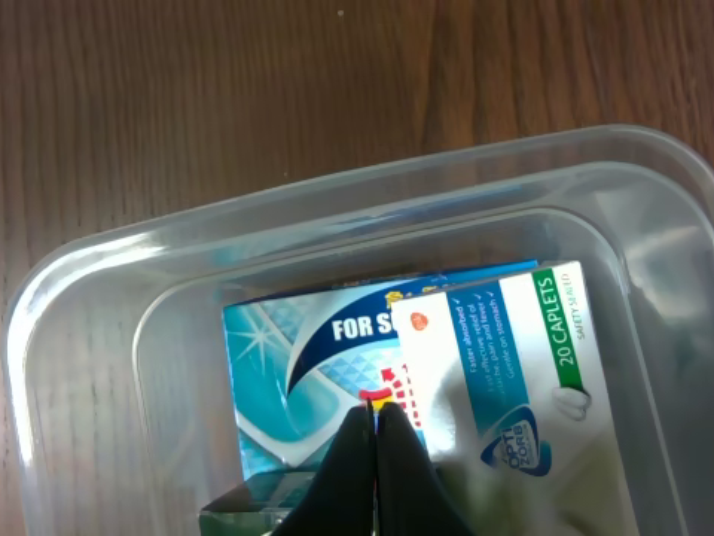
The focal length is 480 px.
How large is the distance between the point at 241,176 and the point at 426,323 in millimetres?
100

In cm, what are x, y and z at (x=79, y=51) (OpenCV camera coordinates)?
(-10.9, -8.5, 19.3)

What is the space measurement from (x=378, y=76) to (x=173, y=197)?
91 millimetres

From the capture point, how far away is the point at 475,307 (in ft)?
0.404

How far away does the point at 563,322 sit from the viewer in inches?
4.72

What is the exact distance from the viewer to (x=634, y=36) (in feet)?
0.584

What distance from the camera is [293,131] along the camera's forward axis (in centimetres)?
18.5

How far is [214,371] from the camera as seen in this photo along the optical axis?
0.180m

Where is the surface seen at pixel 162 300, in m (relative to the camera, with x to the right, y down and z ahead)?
(-0.073, 0.012, 0.184)

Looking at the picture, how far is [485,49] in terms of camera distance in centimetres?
18.2

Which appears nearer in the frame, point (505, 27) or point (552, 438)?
point (552, 438)

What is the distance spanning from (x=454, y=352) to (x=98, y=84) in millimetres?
172

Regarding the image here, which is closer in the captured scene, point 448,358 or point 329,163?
point 448,358

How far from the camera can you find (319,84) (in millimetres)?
186

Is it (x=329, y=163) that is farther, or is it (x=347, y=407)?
(x=329, y=163)

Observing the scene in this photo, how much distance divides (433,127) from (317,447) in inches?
4.75

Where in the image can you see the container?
[67, 291]

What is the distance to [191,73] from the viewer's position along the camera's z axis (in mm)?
189
